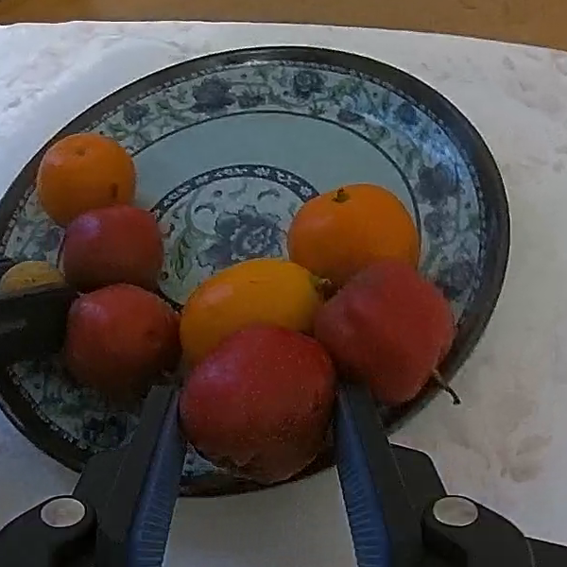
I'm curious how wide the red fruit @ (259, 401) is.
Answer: Approximately 2.9cm
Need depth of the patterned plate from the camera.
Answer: Approximately 22.1cm
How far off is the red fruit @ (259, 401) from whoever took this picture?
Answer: Approximately 10.8cm
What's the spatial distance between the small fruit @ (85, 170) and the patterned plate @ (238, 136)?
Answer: Approximately 6.4cm
